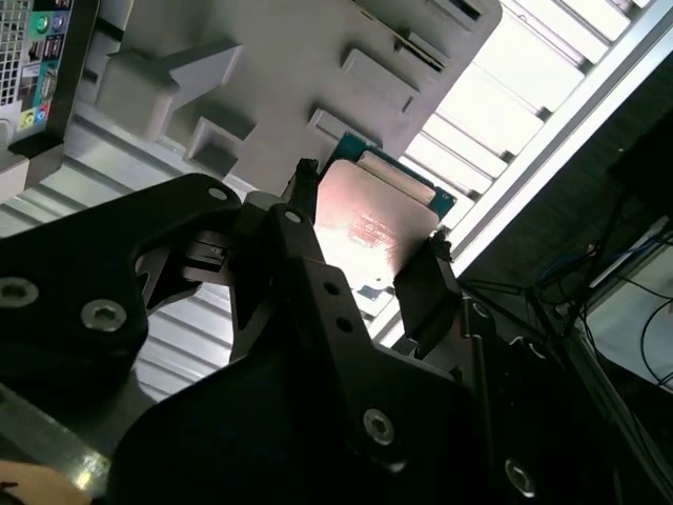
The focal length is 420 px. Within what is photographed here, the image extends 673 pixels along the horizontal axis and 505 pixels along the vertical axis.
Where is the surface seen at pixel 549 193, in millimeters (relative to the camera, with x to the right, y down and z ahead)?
(631, -169, 1219)

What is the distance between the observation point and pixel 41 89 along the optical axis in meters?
0.29

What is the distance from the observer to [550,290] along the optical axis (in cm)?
134.8

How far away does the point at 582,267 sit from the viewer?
1.23 m

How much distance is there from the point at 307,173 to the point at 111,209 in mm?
68

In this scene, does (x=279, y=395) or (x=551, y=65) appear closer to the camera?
(x=279, y=395)

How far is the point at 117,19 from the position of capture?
0.30 metres

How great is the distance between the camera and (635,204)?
1.18 m

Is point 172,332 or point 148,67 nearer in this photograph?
point 148,67

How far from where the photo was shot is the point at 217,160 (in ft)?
1.04

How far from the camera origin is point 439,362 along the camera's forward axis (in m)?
0.11

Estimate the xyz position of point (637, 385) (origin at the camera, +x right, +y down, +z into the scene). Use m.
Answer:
(1.129, 0.503, 1.536)

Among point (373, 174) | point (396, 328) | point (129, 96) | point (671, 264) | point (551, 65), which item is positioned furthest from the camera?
point (671, 264)

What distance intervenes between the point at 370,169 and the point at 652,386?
1867mm

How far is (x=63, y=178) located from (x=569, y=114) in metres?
0.42

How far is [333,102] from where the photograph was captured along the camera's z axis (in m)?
0.31

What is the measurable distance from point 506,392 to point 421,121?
0.863 ft

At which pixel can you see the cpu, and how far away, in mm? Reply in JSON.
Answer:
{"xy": [373, 210], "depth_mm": 145}
